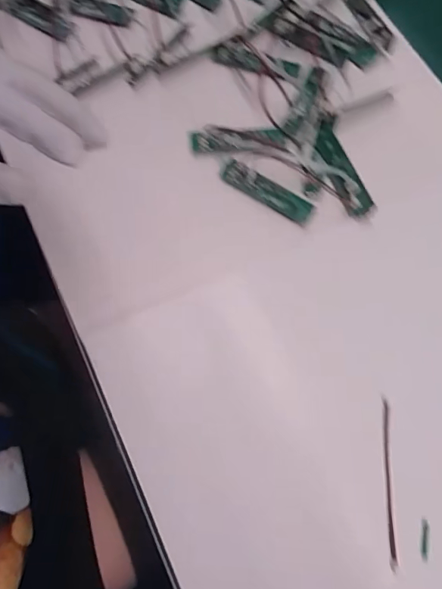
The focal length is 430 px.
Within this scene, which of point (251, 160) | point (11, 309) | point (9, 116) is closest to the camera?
point (9, 116)

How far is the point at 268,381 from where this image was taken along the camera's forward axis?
0.392 meters

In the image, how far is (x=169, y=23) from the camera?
39.6 cm

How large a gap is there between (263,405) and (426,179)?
0.249 metres

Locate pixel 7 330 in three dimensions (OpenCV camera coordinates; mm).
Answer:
(-256, 42, 514)

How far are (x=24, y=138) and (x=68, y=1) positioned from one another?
0.857 feet

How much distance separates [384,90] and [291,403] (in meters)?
0.293

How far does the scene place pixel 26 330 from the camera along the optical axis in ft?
1.696

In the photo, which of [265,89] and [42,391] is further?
[42,391]

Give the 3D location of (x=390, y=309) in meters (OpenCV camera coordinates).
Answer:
(0.137, 0.011, 0.353)

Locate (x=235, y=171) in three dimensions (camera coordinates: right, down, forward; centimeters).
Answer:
(1.2, -10.3, 35.2)

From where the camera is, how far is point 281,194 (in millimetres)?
352

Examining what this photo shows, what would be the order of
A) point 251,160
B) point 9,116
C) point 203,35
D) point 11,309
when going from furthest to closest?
point 11,309, point 203,35, point 251,160, point 9,116

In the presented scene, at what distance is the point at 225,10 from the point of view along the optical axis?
0.400 metres

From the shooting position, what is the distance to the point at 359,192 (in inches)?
13.53

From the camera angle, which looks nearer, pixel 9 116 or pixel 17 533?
pixel 9 116

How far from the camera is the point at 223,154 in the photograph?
35.9 cm

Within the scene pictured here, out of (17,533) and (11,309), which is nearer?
(17,533)

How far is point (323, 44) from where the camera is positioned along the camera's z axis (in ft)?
1.259

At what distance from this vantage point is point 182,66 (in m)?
0.376

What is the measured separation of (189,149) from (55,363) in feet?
1.040

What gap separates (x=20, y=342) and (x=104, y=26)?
1.186 feet

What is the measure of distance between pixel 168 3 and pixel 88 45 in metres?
0.087
